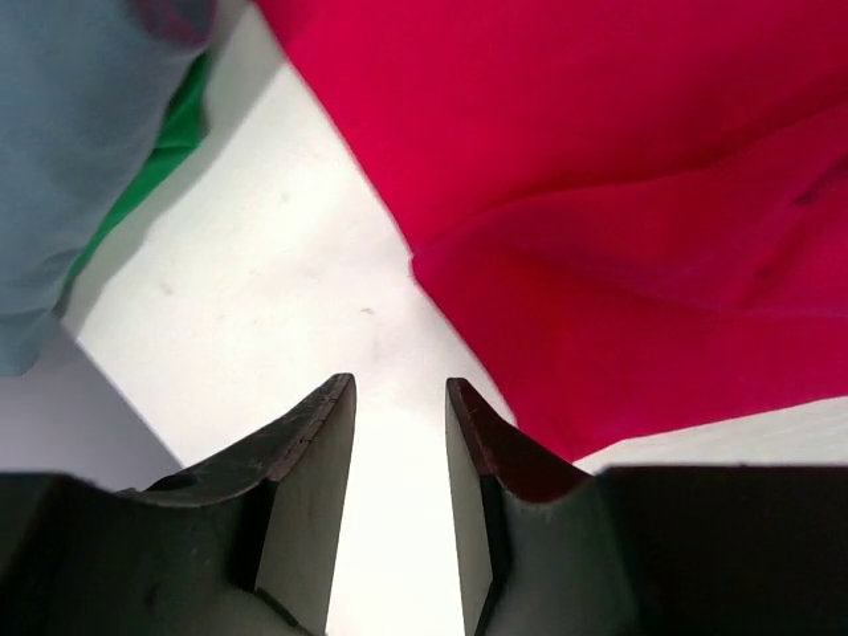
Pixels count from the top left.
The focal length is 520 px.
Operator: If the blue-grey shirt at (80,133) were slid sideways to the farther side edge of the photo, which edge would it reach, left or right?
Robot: Right
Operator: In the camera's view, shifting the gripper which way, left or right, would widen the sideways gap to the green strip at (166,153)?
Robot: Right
